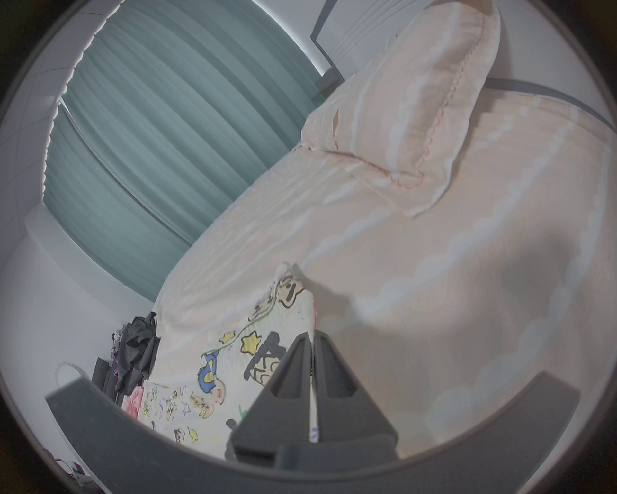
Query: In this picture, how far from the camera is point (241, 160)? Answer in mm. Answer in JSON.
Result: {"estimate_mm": 1113}
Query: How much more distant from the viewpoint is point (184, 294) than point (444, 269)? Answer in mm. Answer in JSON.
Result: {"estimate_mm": 362}
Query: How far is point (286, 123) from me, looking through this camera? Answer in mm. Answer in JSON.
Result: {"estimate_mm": 1025}
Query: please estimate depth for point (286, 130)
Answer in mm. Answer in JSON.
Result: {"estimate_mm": 1053}
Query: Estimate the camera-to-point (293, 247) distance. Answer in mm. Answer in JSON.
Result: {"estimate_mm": 208}
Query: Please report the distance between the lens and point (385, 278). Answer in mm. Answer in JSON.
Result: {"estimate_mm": 115}
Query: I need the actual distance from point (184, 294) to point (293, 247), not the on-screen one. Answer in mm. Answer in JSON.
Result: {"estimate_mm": 481}
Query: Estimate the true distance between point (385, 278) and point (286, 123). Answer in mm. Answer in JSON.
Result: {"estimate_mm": 1306}
